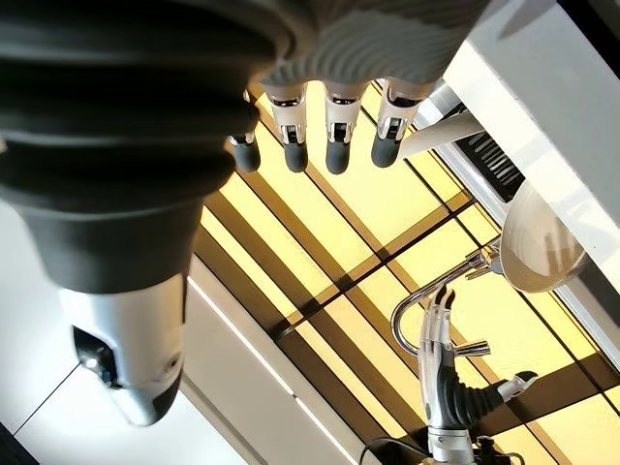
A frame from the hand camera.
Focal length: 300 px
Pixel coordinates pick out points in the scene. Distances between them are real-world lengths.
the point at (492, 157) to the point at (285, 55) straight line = 71 centimeters.
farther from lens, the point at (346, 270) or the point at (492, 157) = The point at (346, 270).
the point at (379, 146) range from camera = 16 centimeters.
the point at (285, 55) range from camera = 7 centimeters.
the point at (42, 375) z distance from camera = 89 centimeters.
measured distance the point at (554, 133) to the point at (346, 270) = 89 centimeters.
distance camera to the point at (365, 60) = 8 centimeters.
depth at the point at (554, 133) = 18 centimeters.
